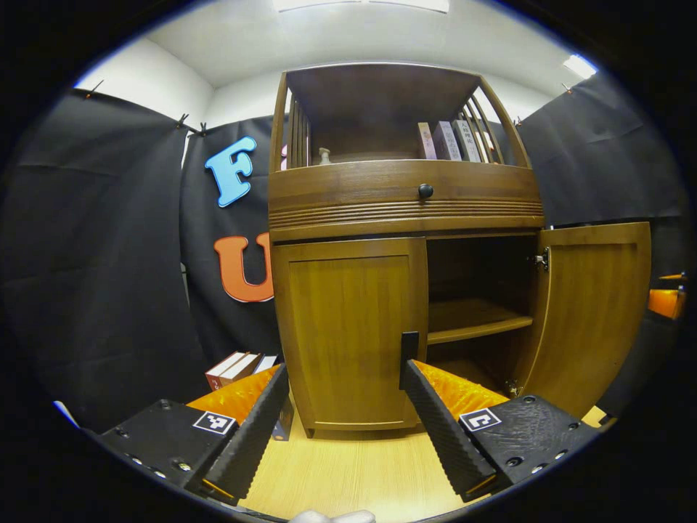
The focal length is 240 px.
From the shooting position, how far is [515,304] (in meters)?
0.46

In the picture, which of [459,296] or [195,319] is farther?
[195,319]

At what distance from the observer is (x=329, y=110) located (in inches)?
23.66

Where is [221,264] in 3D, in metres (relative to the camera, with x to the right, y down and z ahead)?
(-0.510, 0.013, 0.838)

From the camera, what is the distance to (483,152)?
0.53 m

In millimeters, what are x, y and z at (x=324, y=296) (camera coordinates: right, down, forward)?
(-41, 67, 392)

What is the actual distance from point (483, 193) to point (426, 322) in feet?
0.95

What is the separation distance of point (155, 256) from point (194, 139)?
2.198 feet

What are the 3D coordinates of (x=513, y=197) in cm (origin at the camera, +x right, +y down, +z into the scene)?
(31.7, -14.0, 34.9)

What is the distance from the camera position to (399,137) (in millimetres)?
721

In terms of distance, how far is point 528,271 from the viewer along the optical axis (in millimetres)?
403

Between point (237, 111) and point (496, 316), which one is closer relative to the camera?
point (496, 316)

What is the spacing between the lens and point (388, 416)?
405 mm

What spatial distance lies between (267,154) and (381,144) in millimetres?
475

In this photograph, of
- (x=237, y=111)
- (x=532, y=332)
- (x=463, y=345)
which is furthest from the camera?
(x=237, y=111)

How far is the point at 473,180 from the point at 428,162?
0.09m

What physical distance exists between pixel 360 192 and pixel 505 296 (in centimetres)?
48.4

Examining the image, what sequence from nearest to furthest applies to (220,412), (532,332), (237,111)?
(220,412) → (532,332) → (237,111)

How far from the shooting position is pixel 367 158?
2.454ft

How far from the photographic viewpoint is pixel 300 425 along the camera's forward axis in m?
0.51

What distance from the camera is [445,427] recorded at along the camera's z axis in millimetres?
71

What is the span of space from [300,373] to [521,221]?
21.59 inches

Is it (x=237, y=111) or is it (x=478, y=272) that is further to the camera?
(x=237, y=111)
